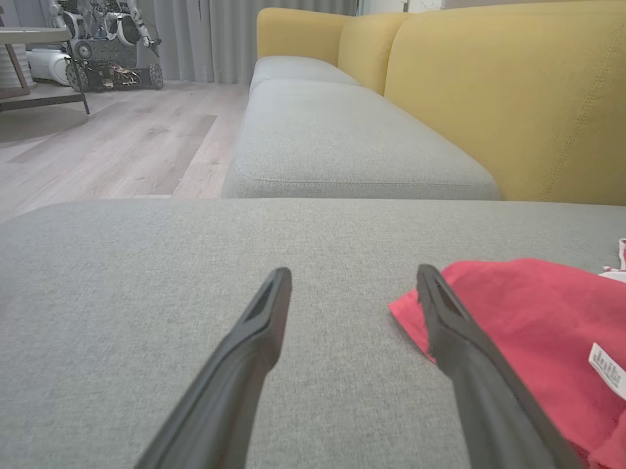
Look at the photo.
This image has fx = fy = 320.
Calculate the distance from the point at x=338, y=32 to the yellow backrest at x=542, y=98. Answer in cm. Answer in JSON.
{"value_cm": 231.1}
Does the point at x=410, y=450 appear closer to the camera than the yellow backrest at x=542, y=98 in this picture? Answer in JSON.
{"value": true}
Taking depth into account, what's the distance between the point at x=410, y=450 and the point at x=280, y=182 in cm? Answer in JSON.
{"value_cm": 47.3}
